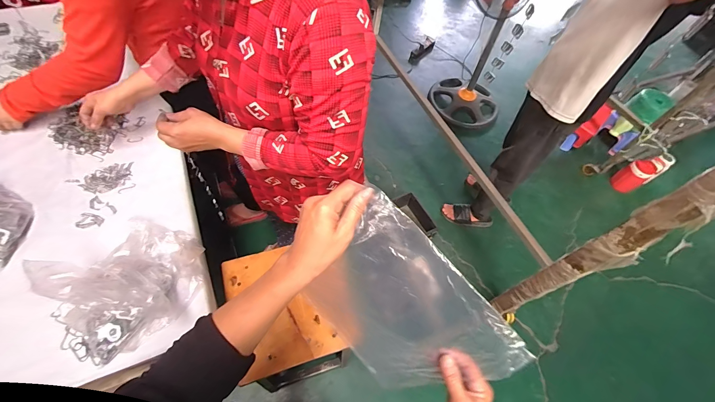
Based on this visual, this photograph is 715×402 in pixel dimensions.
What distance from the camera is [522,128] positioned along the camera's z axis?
1.232 m

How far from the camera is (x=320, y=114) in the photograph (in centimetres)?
47.5

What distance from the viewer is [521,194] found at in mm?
1799

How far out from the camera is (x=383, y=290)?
1416mm

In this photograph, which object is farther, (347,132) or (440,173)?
(440,173)

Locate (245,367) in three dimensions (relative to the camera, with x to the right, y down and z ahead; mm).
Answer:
(-132, 197, 374)

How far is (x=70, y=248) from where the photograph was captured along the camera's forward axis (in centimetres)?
64.6

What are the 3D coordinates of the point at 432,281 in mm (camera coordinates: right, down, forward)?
(331, 355, 1399)

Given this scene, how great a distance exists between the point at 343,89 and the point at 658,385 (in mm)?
1954

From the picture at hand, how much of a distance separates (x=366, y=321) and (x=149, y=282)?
39.84 inches

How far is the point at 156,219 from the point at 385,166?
4.249 ft

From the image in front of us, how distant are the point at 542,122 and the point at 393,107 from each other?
115.8 centimetres

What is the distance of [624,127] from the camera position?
6.446ft

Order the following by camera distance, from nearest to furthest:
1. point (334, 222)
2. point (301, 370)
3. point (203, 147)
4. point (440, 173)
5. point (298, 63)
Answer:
point (334, 222) → point (298, 63) → point (203, 147) → point (301, 370) → point (440, 173)

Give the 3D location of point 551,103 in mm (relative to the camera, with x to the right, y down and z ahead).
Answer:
(645, -322, 1048)

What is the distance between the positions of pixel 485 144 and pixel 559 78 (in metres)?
1.243

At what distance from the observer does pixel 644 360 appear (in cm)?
146.9

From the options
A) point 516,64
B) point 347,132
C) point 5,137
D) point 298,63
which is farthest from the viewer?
point 516,64

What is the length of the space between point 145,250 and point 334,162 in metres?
0.441

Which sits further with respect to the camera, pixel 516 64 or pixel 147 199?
pixel 516 64

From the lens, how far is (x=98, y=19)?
60.0 cm

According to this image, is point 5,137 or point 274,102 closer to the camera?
point 274,102

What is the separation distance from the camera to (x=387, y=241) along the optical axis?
1.408 m
